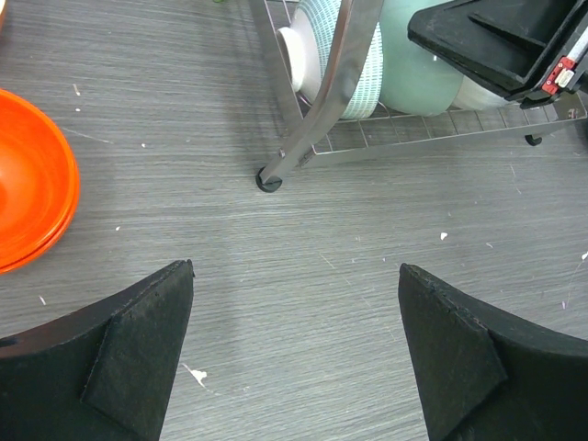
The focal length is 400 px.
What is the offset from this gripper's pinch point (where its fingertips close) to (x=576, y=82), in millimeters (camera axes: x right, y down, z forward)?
(154, -94, 62)

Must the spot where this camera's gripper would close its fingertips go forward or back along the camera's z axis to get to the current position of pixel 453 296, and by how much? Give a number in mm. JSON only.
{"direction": "back", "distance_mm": 46}

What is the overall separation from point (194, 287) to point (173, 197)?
7.5 centimetres

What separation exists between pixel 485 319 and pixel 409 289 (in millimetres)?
44

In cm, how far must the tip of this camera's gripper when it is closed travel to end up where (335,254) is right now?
22.1

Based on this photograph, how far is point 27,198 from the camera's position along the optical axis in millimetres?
261

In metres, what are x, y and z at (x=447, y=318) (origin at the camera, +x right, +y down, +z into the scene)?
(0.038, 0.024, 0.097)

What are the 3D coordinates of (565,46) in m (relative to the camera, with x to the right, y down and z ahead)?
(0.145, -0.093, 0.207)

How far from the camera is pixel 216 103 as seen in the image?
361 mm

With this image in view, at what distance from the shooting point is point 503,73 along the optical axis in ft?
0.739

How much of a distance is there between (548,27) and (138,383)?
0.886ft

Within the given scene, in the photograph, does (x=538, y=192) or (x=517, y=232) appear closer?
(x=517, y=232)

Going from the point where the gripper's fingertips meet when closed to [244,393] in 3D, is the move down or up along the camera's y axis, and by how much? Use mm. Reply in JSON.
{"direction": "down", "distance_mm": 116}

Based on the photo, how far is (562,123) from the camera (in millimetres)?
498

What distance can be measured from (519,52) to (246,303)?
0.846ft

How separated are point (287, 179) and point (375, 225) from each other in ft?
0.325

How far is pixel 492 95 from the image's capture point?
0.346 metres

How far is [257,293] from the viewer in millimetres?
331

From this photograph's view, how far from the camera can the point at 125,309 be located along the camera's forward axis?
0.095m

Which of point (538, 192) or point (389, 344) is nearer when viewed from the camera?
point (389, 344)

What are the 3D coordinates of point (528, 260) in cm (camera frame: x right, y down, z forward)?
(27.5, 4.7, 45.6)

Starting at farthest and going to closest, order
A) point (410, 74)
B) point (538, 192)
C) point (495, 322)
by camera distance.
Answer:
point (538, 192) → point (410, 74) → point (495, 322)

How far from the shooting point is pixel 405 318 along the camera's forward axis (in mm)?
138

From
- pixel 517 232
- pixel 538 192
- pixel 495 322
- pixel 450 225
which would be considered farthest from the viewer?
pixel 538 192

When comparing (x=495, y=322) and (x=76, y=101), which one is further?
(x=76, y=101)

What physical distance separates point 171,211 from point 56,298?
101mm

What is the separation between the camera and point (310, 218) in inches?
14.45
